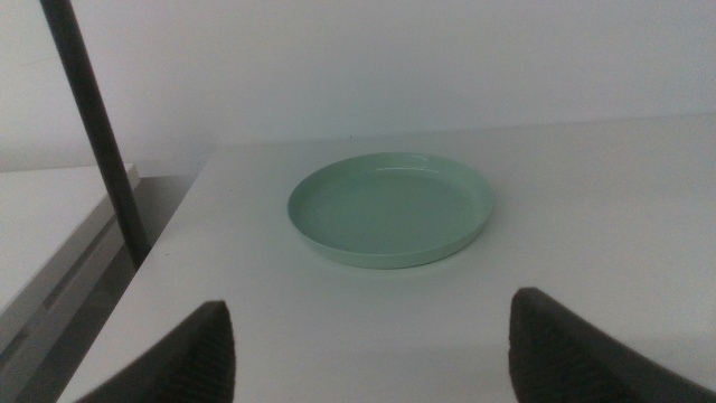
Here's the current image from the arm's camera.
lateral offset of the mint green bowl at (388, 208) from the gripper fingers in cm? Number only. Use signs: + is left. -2.6
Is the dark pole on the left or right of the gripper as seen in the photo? left
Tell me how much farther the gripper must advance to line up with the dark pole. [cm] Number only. 30.2
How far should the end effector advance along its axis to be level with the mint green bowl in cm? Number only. 35.2
